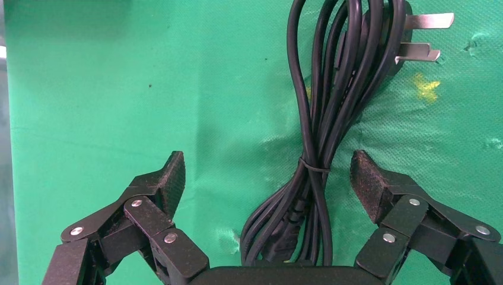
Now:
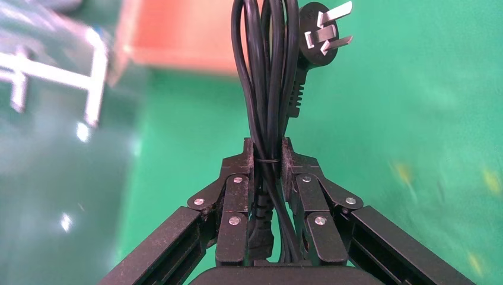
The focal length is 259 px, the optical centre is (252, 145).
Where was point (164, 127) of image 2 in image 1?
[22, 50]
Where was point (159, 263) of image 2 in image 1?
on the gripper
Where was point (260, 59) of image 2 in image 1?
moved
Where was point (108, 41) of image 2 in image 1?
out of view
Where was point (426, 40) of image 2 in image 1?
out of view
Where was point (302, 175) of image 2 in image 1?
on the gripper
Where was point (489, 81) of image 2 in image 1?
out of view
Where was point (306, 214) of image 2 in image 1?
on the gripper
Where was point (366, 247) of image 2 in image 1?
on the gripper
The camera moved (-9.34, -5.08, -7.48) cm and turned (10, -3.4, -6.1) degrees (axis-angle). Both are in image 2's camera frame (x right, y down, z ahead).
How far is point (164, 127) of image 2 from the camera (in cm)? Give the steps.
Match in image 1: (22, 50)
Lens distortion: small
Corrected for the turn = (22, 50) rotated by (-10, 3.4, 6.1) degrees = (67, 81)
Parallax in x = 67 − 164 = -97 px
Pixels from centre = 67 − 252 = -185 px
Depth = (focal length × move right − pixels from centre × move ahead) / parallax = (259 × (-9.34) − (-185) × (-7.48)) / (-97) = (-2419.06 − 1383.8) / (-97) = -3802.86 / (-97) = 39.2 cm
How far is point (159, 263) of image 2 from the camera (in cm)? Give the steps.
Match in image 1: it moves with the camera, so can't triangulate
Estimated depth ≈ 8.0 cm
